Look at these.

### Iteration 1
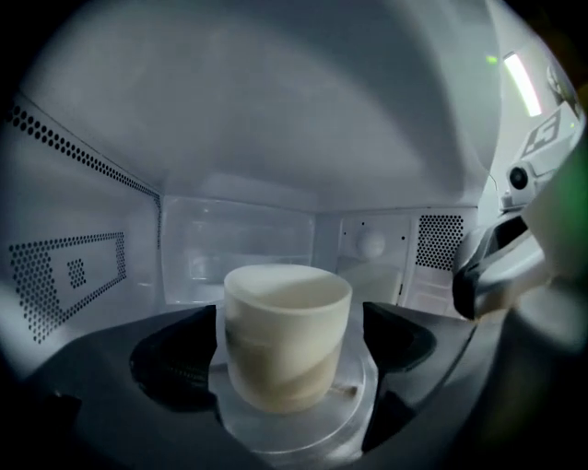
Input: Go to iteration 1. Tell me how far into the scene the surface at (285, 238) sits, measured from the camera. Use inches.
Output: 10.9 in.

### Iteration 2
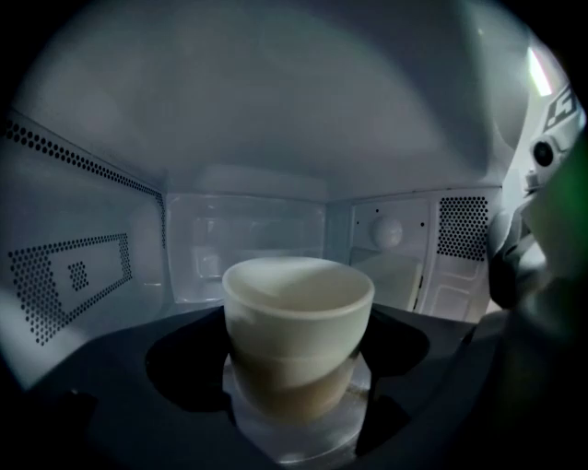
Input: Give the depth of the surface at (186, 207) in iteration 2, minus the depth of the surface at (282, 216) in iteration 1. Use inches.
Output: -3.1 in.
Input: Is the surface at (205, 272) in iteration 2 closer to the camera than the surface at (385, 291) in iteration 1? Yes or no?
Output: No.
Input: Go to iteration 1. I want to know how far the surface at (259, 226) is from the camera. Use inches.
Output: 9.9 in.
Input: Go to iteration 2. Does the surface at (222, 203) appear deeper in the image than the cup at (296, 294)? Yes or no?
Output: Yes.
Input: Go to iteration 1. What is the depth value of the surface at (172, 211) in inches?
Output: 7.2 in.
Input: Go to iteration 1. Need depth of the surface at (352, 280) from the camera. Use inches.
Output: 8.2 in.
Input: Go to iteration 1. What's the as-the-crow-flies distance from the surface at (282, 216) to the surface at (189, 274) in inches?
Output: 7.8 in.
